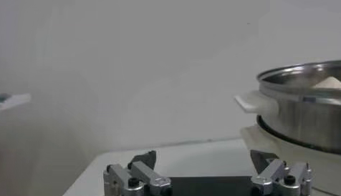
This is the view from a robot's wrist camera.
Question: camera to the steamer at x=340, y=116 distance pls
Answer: 230mm

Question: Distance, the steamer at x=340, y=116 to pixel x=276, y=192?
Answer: 137mm

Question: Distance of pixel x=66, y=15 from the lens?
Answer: 659mm

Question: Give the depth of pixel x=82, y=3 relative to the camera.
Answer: 648mm

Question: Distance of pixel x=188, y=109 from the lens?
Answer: 689mm

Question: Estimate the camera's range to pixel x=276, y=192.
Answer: 155mm

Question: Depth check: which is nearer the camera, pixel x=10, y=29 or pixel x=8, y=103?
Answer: Pixel x=8, y=103

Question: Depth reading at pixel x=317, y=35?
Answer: 606mm

